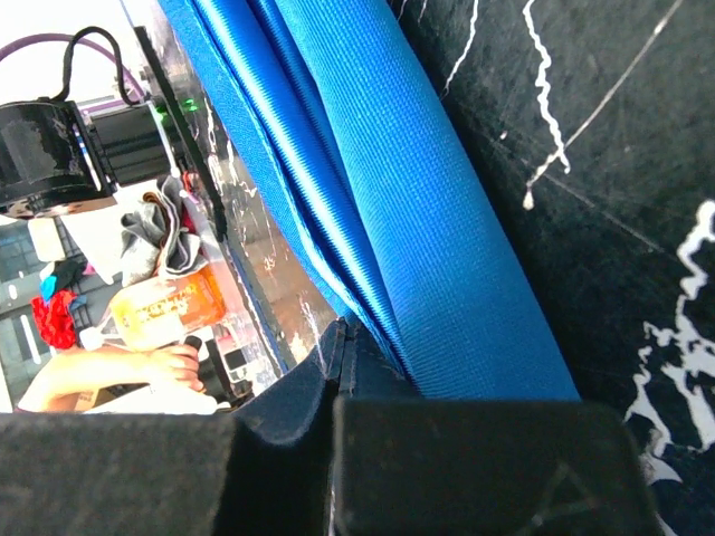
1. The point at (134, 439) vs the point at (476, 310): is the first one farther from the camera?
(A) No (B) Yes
(A) No
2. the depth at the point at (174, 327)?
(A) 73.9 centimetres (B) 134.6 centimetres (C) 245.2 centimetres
(A) 73.9 centimetres
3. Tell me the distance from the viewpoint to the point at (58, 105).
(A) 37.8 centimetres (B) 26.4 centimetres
(A) 37.8 centimetres
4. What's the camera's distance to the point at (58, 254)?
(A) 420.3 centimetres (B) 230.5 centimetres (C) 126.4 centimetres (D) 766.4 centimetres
(B) 230.5 centimetres
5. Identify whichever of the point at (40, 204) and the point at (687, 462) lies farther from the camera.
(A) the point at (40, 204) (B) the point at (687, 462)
(A) the point at (40, 204)
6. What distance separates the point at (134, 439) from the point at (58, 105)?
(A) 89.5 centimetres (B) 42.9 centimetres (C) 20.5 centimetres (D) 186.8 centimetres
(B) 42.9 centimetres
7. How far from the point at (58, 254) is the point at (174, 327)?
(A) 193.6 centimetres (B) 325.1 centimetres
(A) 193.6 centimetres
